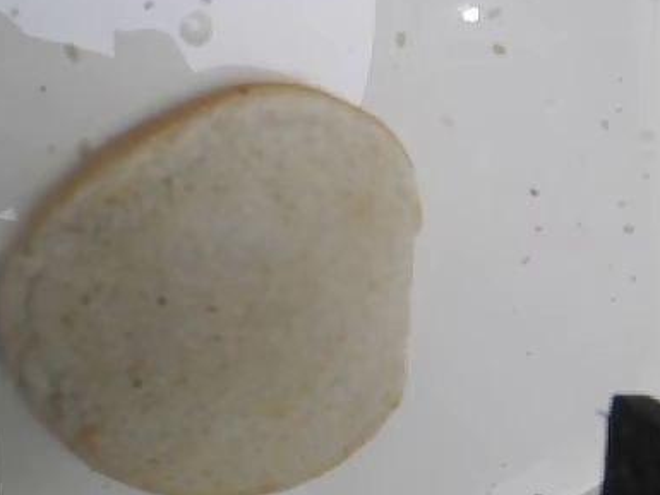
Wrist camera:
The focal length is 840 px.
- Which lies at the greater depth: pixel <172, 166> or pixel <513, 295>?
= pixel <513, 295>
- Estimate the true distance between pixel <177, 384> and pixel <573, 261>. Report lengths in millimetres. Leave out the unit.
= 105
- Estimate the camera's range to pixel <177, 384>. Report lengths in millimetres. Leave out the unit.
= 175
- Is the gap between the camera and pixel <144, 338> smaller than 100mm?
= No
